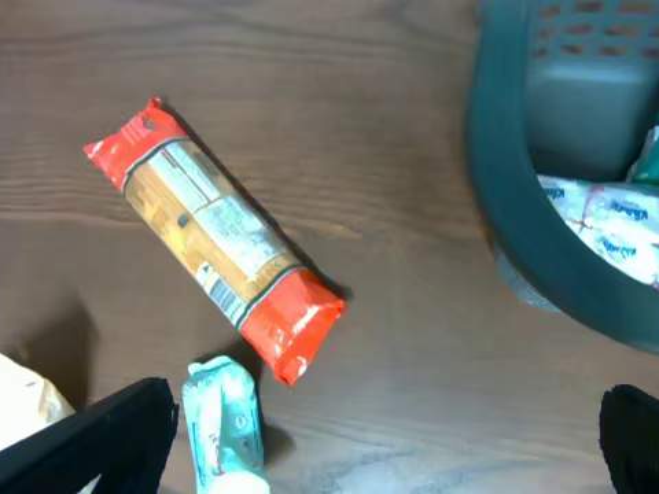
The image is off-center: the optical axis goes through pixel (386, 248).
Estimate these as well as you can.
- Report the vector from the camera to the red-ended packet as three numbers in mm, with axes x right, y down, z forward.
= [-95, 44, 373]
